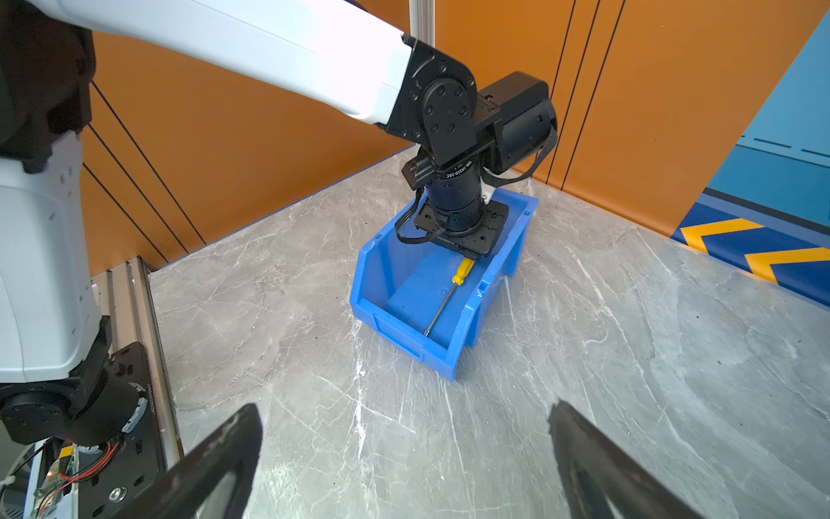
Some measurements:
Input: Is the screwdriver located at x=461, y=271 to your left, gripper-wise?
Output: No
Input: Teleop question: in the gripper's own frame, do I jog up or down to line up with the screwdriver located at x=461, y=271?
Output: Down
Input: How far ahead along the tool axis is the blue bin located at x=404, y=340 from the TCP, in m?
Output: Approx. 0.205 metres
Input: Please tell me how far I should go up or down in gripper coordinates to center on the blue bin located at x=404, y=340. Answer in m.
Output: Down by 0.160 metres
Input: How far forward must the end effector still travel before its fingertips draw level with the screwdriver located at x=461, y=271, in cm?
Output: Approx. 33.3 centimetres
